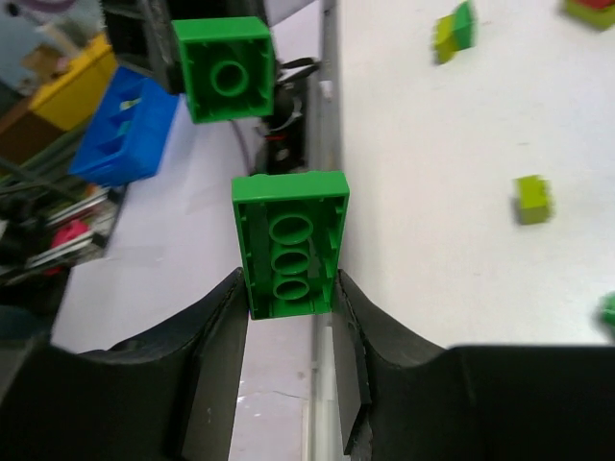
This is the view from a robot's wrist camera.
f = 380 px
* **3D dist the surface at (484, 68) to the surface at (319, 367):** 394 mm
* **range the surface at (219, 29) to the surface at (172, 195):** 626 mm
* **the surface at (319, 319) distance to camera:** 425 mm
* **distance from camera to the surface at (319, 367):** 396 mm
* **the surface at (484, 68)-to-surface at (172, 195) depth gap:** 271 mm
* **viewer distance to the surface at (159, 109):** 827 mm
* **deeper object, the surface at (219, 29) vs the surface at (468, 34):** the surface at (468, 34)
